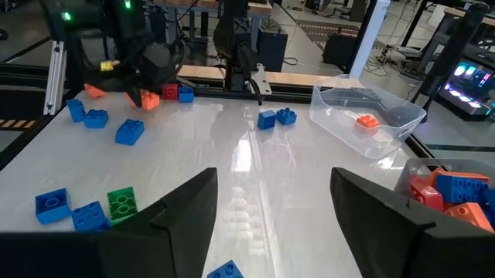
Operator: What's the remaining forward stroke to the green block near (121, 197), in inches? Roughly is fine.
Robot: Around 7 in to go.
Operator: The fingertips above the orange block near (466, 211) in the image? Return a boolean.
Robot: True.
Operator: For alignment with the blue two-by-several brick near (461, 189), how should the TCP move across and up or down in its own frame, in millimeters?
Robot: To center the blue two-by-several brick near (461, 189) on the tool axis, the gripper moves 253 mm to the right and 112 mm down.
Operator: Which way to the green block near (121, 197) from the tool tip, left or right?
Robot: Hmm, left.
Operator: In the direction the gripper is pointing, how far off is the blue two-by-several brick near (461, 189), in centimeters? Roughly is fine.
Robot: Estimated 17 cm.
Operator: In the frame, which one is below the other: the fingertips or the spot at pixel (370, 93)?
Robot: The fingertips appear below the spot at pixel (370, 93) in the frame.
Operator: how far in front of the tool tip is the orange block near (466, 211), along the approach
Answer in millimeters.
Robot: About 147 mm, forward only.
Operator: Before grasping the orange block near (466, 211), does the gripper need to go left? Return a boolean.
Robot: false
